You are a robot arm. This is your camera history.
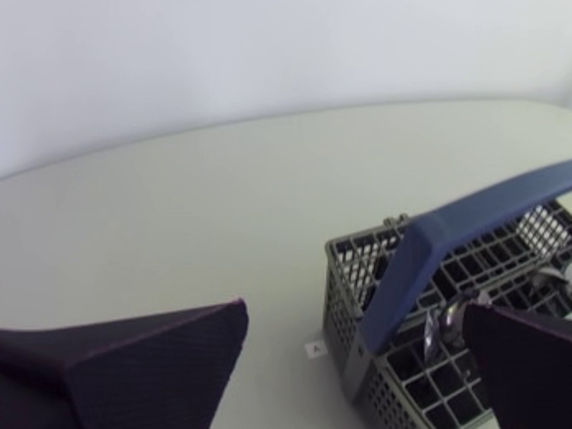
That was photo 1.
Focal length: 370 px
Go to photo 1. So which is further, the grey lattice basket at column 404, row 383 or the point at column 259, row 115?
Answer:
the point at column 259, row 115
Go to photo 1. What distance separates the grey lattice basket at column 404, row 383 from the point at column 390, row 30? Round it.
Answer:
~21 inches
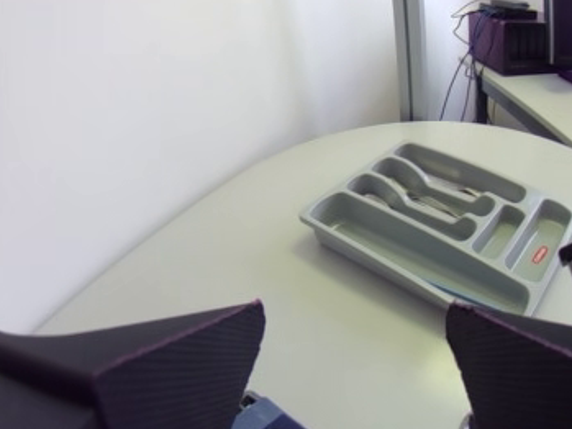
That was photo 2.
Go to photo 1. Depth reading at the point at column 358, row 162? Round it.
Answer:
~19 inches
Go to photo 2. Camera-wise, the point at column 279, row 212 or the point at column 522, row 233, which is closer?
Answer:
the point at column 522, row 233
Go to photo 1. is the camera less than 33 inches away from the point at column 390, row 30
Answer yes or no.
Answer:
yes
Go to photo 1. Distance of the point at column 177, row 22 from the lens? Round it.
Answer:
~17 inches
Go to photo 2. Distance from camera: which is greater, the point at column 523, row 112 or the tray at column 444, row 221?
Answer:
the point at column 523, row 112
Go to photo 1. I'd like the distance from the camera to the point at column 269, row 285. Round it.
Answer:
~14 inches
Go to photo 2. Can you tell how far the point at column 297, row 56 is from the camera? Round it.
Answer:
~34 inches
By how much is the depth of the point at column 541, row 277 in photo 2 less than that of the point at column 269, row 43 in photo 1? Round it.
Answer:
4 inches
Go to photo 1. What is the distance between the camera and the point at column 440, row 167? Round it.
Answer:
~19 inches
